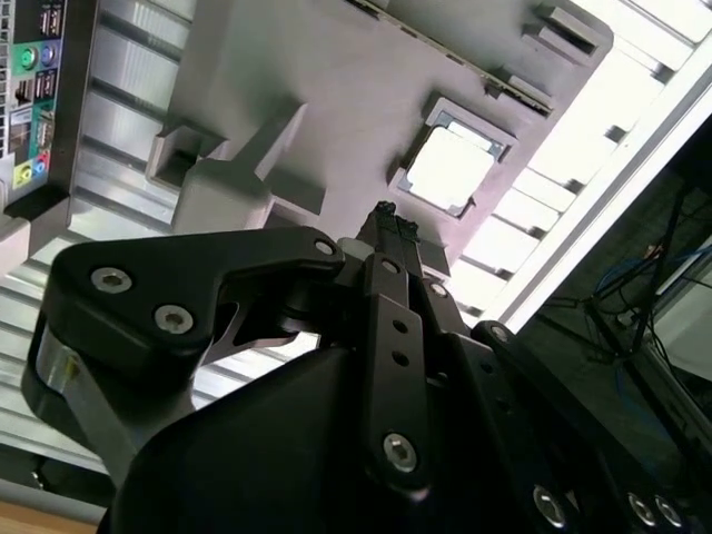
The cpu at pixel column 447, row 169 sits 27.1 centimetres from the camera.
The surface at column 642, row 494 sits 7.9 centimetres from the camera.
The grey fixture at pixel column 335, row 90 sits 26.5 centimetres from the camera.
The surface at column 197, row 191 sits 15.1 centimetres from the camera.
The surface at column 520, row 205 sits 30.6 centimetres from the camera.
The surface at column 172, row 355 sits 6.7 centimetres from the camera.
